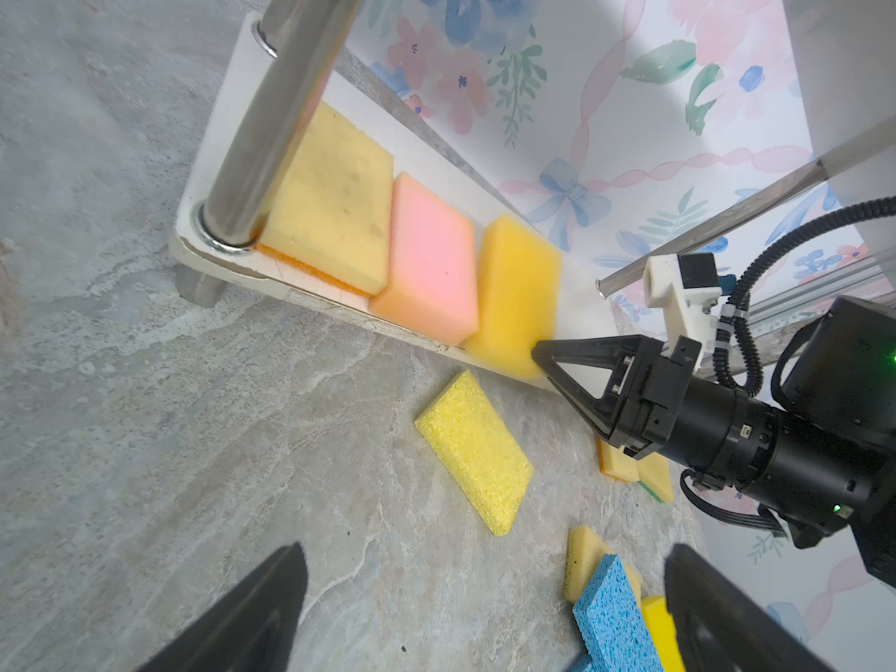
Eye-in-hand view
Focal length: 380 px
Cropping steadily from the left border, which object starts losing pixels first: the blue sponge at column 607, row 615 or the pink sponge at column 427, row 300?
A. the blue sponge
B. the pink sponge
B. the pink sponge
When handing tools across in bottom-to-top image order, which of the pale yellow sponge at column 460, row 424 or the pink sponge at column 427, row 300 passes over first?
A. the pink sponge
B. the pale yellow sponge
B. the pale yellow sponge
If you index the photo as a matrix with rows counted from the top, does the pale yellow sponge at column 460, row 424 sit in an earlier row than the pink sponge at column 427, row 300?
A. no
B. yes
A. no
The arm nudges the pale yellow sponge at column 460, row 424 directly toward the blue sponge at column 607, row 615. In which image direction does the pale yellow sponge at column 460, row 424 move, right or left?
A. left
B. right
B. right
